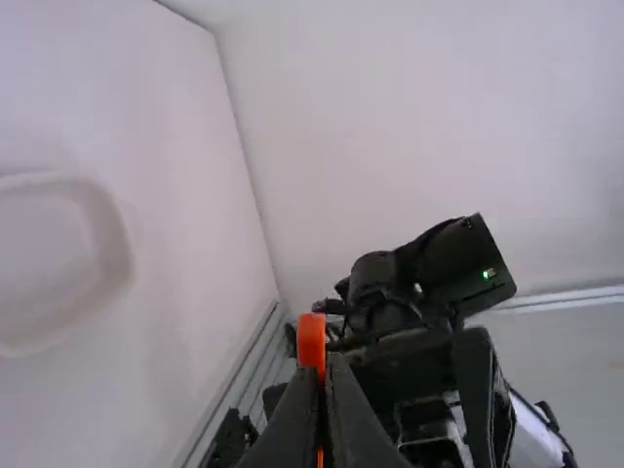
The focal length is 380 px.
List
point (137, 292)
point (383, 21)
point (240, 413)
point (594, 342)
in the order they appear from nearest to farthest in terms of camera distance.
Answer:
1. point (137, 292)
2. point (240, 413)
3. point (383, 21)
4. point (594, 342)

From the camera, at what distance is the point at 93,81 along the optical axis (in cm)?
48.2

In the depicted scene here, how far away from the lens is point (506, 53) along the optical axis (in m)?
0.84

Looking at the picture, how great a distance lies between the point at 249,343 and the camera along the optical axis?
813 mm

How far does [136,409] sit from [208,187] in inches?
16.63

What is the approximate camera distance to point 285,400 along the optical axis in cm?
7.0

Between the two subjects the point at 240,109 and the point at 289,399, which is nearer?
the point at 289,399

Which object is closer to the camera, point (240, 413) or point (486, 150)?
point (240, 413)

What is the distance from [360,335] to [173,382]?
0.41m

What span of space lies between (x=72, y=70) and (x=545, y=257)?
1.05m

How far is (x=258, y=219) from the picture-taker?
1.01 meters

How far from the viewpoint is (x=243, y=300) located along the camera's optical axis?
832 mm

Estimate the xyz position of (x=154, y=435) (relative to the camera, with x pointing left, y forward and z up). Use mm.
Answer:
(215, 488, -256)

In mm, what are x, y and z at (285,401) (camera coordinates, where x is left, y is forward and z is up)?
(6, 69, -30)

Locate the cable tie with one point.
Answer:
(310, 336)

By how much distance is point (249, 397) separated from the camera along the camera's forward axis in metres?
0.71

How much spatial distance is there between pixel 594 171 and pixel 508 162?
199 mm

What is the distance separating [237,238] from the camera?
857 millimetres
